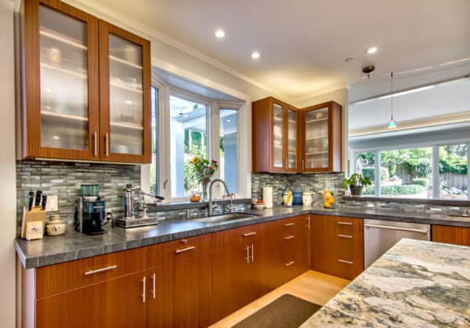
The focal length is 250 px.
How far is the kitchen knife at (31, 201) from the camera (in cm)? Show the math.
Edges: (31, 190), (30, 209)
Physical size across the view ≈ 12.4 cm
Size in pixels = sqrt((31 - 30)^2 + (209 - 190)^2) = 19 px
Depth = focal length * physical size / size in pixels = 250 * 12.4 / 19 = 163.2 cm
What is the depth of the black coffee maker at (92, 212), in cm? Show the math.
Edges: (91, 184), (89, 234)
Physical size across the view ≈ 34.4 cm
Size in pixels = sqrt((91 - 89)^2 + (234 - 184)^2) = 50 px
Depth = focal length * physical size / size in pixels = 250 * 34.4 / 50 = 172.0 cm
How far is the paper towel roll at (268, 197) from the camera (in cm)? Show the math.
Edges: (267, 186), (267, 208)
Physical size across the view ≈ 29.6 cm
Size in pixels = 208 - 186 = 22 px
Depth = focal length * physical size / size in pixels = 250 * 29.6 / 22 = 336.4 cm
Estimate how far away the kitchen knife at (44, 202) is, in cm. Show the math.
Edges: (44, 194), (43, 209)
Physical size across the view ≈ 9.9 cm
Size in pixels = sqrt((44 - 43)^2 + (209 - 194)^2) = 15 px
Depth = focal length * physical size / size in pixels = 250 * 9.9 / 15 = 165.0 cm
